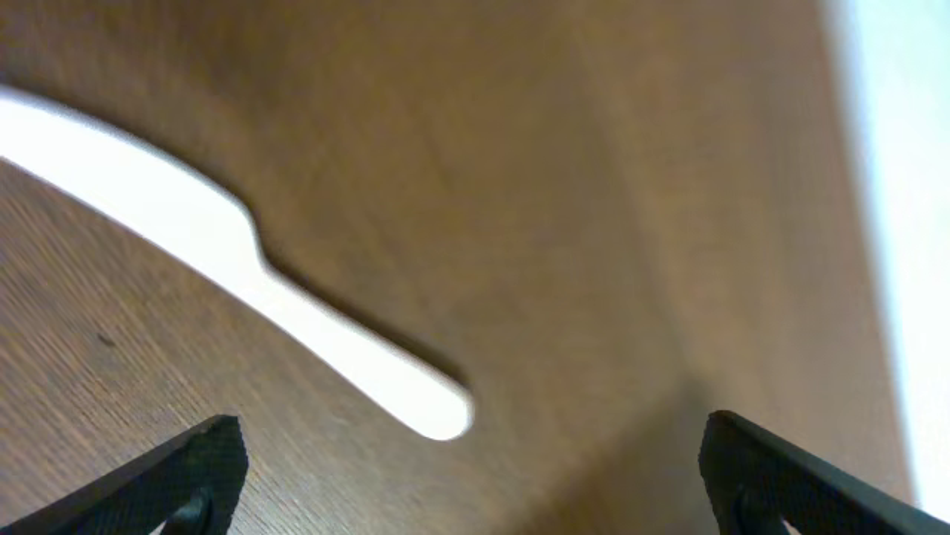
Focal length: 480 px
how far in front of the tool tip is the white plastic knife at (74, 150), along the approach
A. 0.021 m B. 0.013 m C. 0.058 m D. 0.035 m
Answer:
C
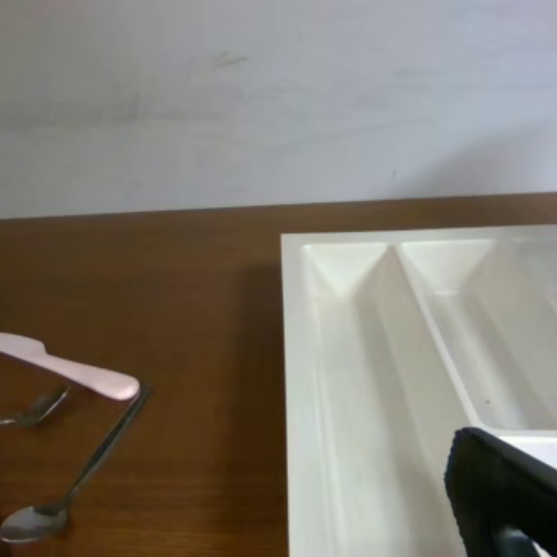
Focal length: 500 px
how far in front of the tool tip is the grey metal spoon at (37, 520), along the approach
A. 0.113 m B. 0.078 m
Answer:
A
